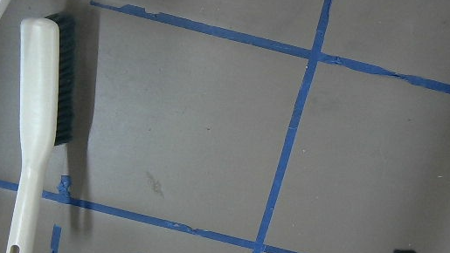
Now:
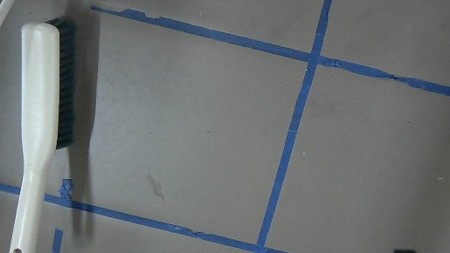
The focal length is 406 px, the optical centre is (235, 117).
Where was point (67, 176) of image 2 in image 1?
[66, 173]
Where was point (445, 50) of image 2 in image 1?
[446, 47]
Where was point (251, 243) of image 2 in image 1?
[250, 241]
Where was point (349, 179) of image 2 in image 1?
[349, 176]
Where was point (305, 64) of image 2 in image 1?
[305, 61]
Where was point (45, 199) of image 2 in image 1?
[44, 195]
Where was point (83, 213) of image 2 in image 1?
[81, 209]
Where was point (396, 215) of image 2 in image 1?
[395, 213]
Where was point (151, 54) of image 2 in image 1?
[151, 50]
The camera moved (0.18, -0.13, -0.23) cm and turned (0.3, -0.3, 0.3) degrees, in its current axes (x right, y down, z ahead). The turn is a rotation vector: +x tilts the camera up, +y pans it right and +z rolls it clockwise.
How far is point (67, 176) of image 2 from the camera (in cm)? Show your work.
Match in image 1: (66, 173)
Lens distortion: small
Without the rotation = (66, 173) rotated by (-0.3, 0.3, -0.3) degrees = (69, 176)
Parallax in x = 69 - 67 = 2 px, too small to triangulate
Depth by eye ~ 49.0 cm
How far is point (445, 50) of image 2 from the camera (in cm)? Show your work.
Match in image 1: (446, 47)
Lens distortion: small
Without the rotation = (446, 47) rotated by (-0.3, 0.3, -0.3) degrees = (448, 48)
Parallax in x = 448 - 445 = 3 px, too small to triangulate
Depth by eye ~ 44.2 cm
